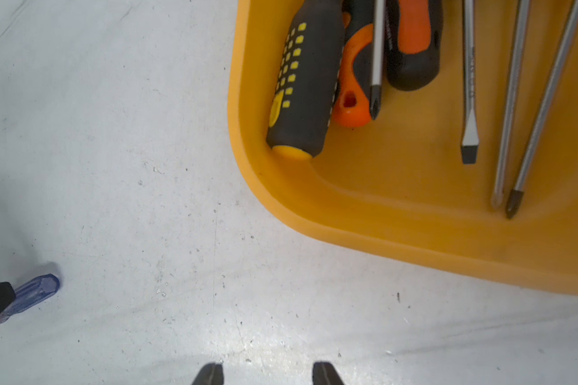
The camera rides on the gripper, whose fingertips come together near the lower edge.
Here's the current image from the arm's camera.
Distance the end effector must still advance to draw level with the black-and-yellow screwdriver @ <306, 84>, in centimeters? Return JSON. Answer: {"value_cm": 7.7}
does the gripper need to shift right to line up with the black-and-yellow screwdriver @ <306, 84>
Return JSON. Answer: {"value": true}
